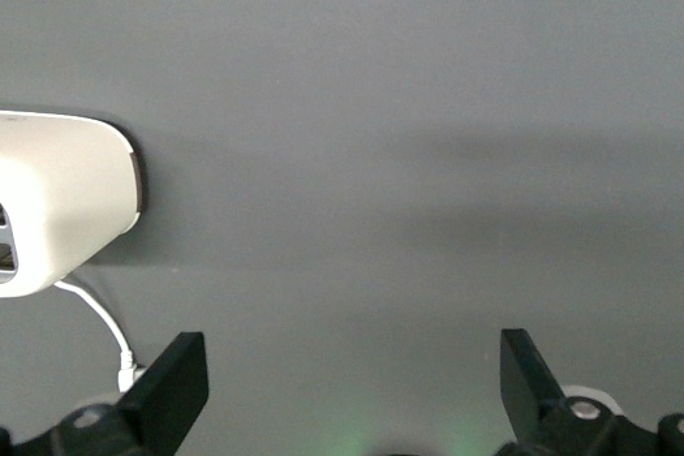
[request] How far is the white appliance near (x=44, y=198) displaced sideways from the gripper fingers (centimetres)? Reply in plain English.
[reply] The left/right gap between the gripper fingers and the white appliance near (x=44, y=198) measures 26.6 cm to the left.
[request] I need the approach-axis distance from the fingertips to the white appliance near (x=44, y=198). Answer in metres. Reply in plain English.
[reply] Looking down the gripper's axis, the fingertips are behind the white appliance near (x=44, y=198) by 0.242 m.
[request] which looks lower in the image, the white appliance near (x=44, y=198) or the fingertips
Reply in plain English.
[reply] The fingertips are lower in the image.
